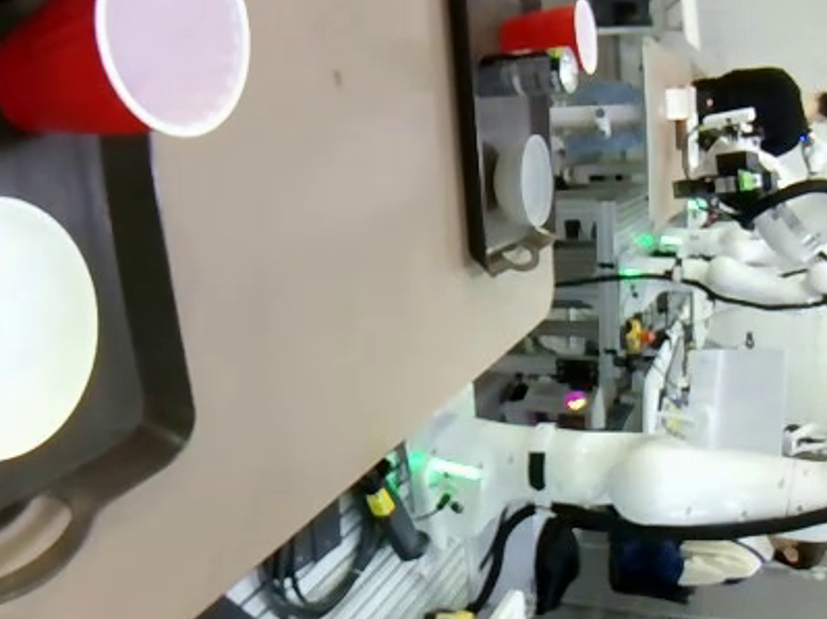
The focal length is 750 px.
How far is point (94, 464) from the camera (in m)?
0.442
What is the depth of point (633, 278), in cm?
282.4
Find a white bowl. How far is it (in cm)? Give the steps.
Pixel: (523, 174)
Endpoints: (523, 143), (523, 224)
Size in pixels = 224 - 143 = 81 px
Real size: about 11.8 cm
Depth = focal length * real size / size in pixels = 750 * 11.8 / 81 = 109.3 cm
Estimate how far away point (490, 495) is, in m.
1.293
